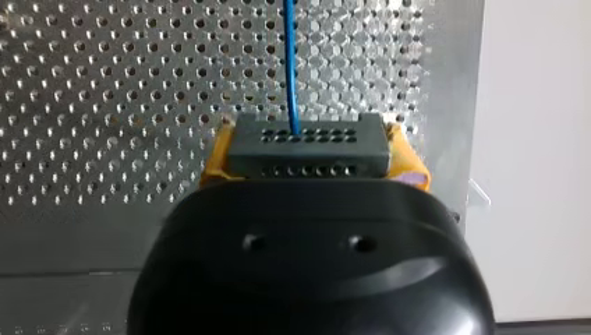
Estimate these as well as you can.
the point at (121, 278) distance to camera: 0.394 m
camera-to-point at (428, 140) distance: 0.395 m
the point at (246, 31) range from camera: 0.361 m
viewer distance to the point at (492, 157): 0.421 m
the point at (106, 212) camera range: 0.381 m
